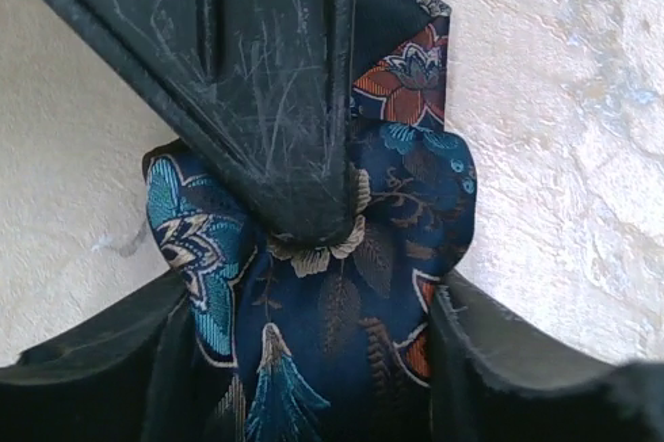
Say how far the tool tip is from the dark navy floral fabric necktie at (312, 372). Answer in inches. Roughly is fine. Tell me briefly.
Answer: Around 2 inches, I'd say.
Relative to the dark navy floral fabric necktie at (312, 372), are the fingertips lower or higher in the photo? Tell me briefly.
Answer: In the photo, the fingertips appear higher than the dark navy floral fabric necktie at (312, 372).
